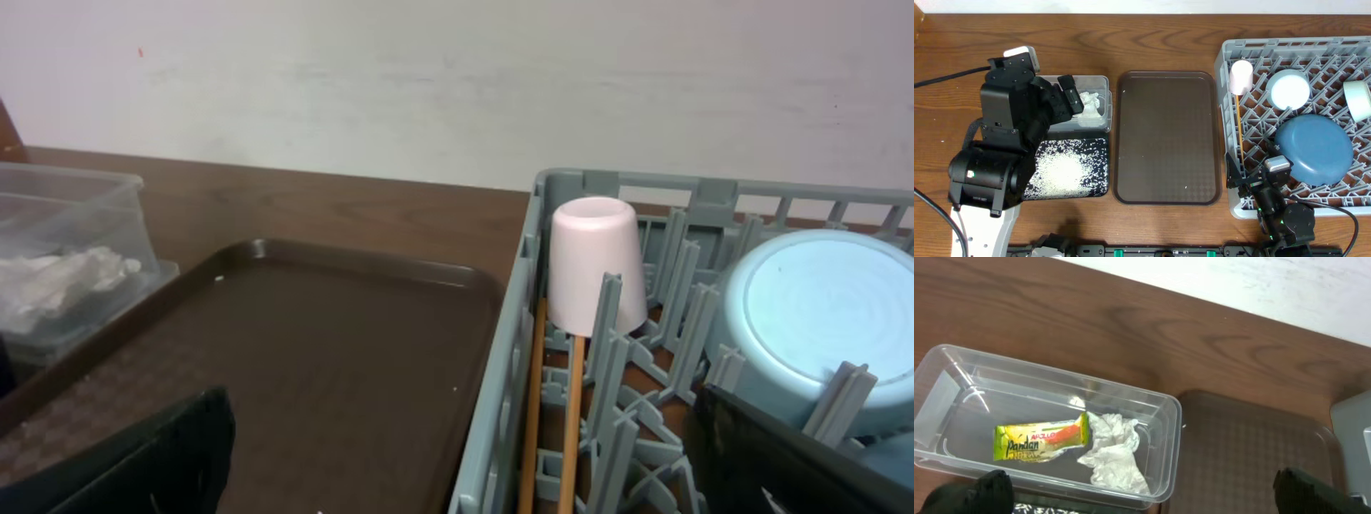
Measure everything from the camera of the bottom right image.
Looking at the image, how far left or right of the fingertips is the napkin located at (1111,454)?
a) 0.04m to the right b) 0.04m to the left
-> b)
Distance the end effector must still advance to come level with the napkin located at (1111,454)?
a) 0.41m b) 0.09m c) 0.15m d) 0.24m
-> d)
